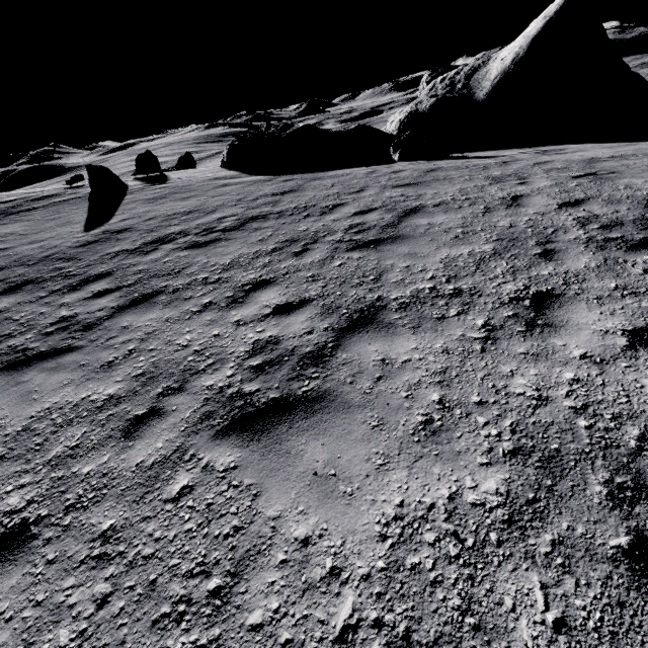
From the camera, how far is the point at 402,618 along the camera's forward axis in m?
1.84

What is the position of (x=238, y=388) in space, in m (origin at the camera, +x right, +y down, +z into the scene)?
(-0.95, 0.71, 3.59)

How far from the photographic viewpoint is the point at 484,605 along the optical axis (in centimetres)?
182

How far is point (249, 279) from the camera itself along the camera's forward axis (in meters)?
5.77

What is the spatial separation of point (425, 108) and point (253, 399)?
70.9 ft

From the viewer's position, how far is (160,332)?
4.82m

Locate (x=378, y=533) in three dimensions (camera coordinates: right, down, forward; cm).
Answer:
(37, 142, 221)

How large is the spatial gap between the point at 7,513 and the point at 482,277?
19.0ft

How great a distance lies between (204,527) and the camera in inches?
95.8

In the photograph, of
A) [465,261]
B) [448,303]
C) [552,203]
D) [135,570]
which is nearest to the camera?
[135,570]

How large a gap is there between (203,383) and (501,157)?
1257 centimetres

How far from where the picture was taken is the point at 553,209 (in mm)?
6145

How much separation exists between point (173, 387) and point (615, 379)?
4.44 metres

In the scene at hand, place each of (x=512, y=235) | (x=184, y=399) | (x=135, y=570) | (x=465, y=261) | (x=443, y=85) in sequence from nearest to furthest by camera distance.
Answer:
1. (x=135, y=570)
2. (x=184, y=399)
3. (x=465, y=261)
4. (x=512, y=235)
5. (x=443, y=85)

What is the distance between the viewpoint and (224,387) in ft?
11.9

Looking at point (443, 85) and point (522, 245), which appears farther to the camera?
point (443, 85)

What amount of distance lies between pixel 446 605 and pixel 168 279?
6.37 m

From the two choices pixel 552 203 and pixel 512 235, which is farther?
pixel 552 203

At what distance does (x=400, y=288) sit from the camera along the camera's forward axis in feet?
15.5

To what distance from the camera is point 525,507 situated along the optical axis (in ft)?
7.14

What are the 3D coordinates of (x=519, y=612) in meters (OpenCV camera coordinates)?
(1.07, 1.58, 1.78)

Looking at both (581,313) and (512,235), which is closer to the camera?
(581,313)

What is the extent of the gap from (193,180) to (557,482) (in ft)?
57.1
